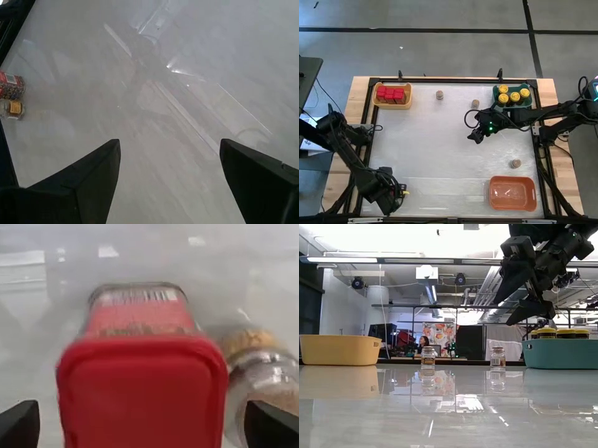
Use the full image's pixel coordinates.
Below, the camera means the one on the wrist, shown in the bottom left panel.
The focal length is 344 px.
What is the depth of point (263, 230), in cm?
14.9
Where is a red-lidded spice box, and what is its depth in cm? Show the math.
Position in the image: (142, 418)
Opposite edges: (58, 402), (224, 402)
Apparent span = 224 - 58 = 166 px
True span ≈ 4.5 cm
Depth = focal length × true span / apparent span = 344 × 4.5 / 166 = 9.3 cm
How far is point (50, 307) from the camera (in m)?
0.171
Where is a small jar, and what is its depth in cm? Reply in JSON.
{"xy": [271, 380], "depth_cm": 12.2}
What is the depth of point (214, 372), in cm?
8.8
